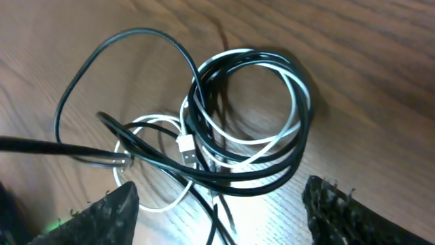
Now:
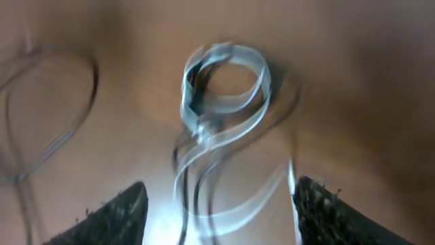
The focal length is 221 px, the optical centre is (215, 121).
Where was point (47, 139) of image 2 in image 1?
[146, 101]
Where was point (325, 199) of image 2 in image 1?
on the gripper
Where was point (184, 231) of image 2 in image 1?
out of view
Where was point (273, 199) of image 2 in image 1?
out of view
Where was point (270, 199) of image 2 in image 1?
out of view
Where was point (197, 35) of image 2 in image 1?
out of view
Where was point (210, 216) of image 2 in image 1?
out of view
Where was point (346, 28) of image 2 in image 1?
out of view
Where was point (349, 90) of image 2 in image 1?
out of view
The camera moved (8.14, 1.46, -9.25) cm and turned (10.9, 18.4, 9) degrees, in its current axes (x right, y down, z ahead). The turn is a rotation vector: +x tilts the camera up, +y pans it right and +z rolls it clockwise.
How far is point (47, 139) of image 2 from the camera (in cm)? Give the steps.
Same point in image 1: (146, 101)
Lens distortion: small
With the camera's turn undone = (146, 101) rotated by (-10.9, -18.4, -9) degrees = (56, 163)
Disparity in y = 163 - 139 = 24 px
Pixels from centre = 163 - 121 = 42 px
Depth = (focal length * move down - pixels from centre * move ahead) / disparity = (221 * 1.46 - 42 * (-9.25)) / 24 = (322.66 - (-388.5)) / 24 = 711.16 / 24 = 29.6 cm
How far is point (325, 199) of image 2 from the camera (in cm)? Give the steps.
Same point in image 1: it moves with the camera, so can't triangulate
Depth by eye: about 7.2 cm
